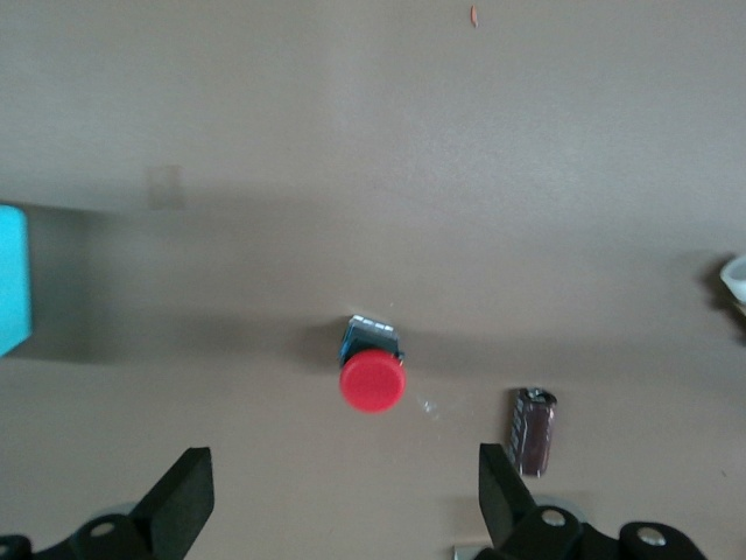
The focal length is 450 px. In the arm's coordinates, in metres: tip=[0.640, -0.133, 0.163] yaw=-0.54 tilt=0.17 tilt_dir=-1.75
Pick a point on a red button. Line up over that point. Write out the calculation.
Red button: at (374, 378)
Going straight down, the gripper lands at: (348, 317)
Gap right in the picture ≈ 0.015 m
Gap up in the picture ≈ -0.015 m
Picture right, in the arm's axes = (cos(yaw), sin(yaw)) = (cos(-0.54), sin(-0.54)) = (0.858, -0.514)
Picture up, in the arm's axes = (-sin(yaw), cos(yaw)) = (0.514, 0.858)
Move = gap right × picture right + gap up × picture up = 0.015 × (0.858, -0.514) + (-0.015) × (0.514, 0.858) = (0.005, -0.021) m
Target = tip + move = (0.640, -0.133) + (0.005, -0.021) = (0.645, -0.154) m
Length of the move = √(0.005² + (-0.021)²) = 0.022 m
Lined up before moving (within 0.02 m)? 0.022 ≥ 0.02, so no
